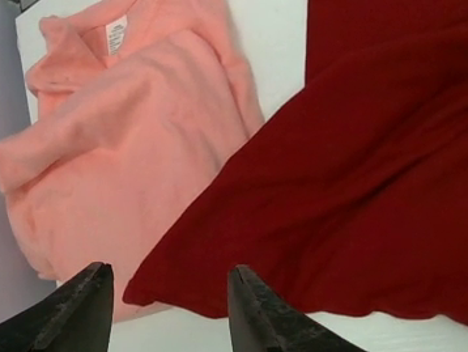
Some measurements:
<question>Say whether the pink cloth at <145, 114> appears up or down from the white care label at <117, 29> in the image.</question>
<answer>down</answer>
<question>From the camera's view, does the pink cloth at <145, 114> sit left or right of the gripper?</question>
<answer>left</answer>
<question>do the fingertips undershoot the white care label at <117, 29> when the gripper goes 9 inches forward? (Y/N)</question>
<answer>Y</answer>
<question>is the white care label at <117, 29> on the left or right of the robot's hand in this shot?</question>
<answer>left</answer>
